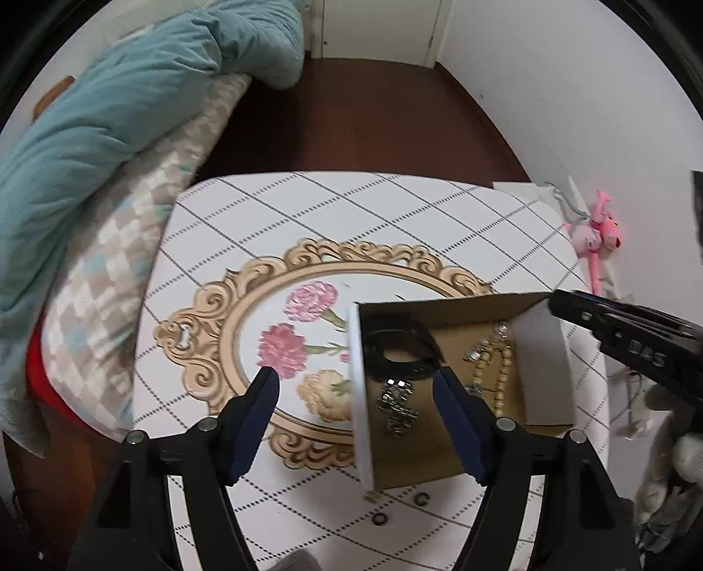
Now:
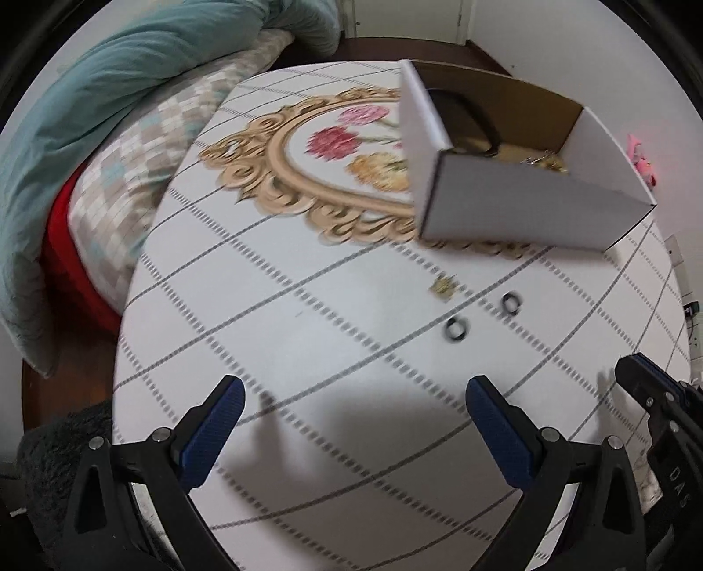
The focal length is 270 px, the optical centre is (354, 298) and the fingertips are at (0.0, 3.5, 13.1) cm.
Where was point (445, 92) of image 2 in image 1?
[385, 332]
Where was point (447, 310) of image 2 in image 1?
[373, 509]
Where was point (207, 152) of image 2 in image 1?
[161, 332]
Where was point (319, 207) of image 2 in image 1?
[278, 435]
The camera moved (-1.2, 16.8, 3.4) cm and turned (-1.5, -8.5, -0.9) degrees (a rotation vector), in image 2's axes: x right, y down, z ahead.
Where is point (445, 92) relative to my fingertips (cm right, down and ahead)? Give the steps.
Match in image 1: (385, 332)
Lens distortion: too large to triangulate
Depth by eye ~ 14.6 cm
Right of the camera ~ 6.7 cm
Down from the camera ~ -15.1 cm
From the fingertips = (right, down, depth) - fingertips = (6.7, -15.1, 14.6) - (0.0, 3.5, 13.1) = (6.7, -18.6, 1.5) cm
Between the fingers? no
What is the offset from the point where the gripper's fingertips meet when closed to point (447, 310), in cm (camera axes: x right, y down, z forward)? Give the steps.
Match in image 1: (373, 509)
Lens distortion: too large to triangulate
Depth by eye ~ 14.4 cm
Right of the camera ~ 5.2 cm
Down from the camera ~ 0.7 cm
From the fingertips = (right, down, depth) - fingertips = (5.2, 0.7, 14.4) - (0.0, 3.5, 13.1) = (5.2, -2.8, 1.3) cm
Between the fingers? no
